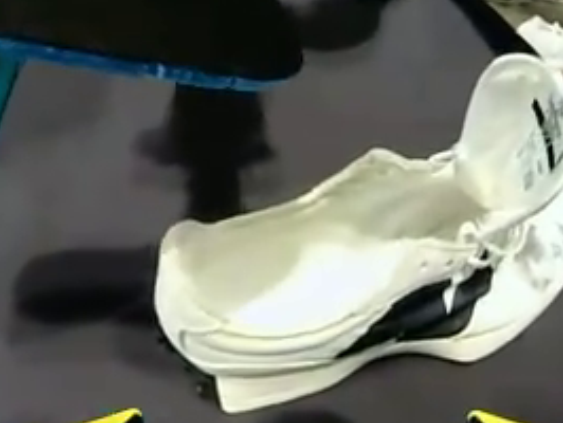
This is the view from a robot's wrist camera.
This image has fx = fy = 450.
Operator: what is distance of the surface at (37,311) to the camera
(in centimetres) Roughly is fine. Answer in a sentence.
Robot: The z-distance from the camera to the surface at (37,311) is 30 cm.
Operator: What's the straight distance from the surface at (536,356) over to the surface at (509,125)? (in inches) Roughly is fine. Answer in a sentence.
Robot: A string stretched from the surface at (536,356) to the surface at (509,125) would measure 7 in.
